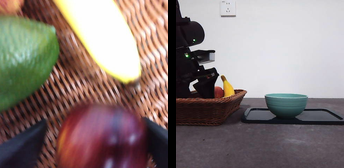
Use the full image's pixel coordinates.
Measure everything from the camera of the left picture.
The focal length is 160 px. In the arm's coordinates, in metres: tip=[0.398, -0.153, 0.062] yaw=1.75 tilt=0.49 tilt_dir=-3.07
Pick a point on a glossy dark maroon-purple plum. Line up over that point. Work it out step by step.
Glossy dark maroon-purple plum: pixel (101, 138)
Spot straight below the gripper: (96, 122)
Gap right in the picture ≈ 0.000 m
Gap up in the picture ≈ -0.005 m
Picture right, in the arm's axes = (cos(yaw), sin(yaw)) = (cos(1.75), sin(1.75)) = (-0.178, 0.984)
Picture up, in the arm's axes = (-sin(yaw), cos(yaw)) = (-0.984, -0.178)
Move = gap right × picture right + gap up × picture up = 0.000 × (-0.178, 0.984) + (-0.005) × (-0.984, -0.178) = (0.005, 0.001) m
Goal = tip + move = (0.398, -0.153) + (0.005, 0.001) = (0.403, -0.152) m
Length of the move = √(0.005² + 0.001²) = 0.005 m
Lined up before moving (within 0.02 m)? 0.005 < 0.02, so yes
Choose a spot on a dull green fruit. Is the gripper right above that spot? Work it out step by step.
Dull green fruit: pixel (13, 63)
Spot straight below the gripper: (96, 122)
Gap right in the picture ≈ -0.052 m
Gap up in the picture ≈ 0.039 m
Picture right, in the arm's axes = (cos(yaw), sin(yaw)) = (cos(1.75), sin(1.75)) = (-0.178, 0.984)
Picture up, in the arm's axes = (-sin(yaw), cos(yaw)) = (-0.984, -0.178)
Move = gap right × picture right + gap up × picture up = -0.052 × (-0.178, 0.984) + 0.039 × (-0.984, -0.178) = (-0.029, -0.058) m
Goal = tip + move = (0.398, -0.153) + (-0.029, -0.058) = (0.369, -0.211) m
Length of the move = √((-0.029)² + (-0.058)²) = 0.065 m
Lined up (within 0.02 m)? 0.065 ≥ 0.02, so no
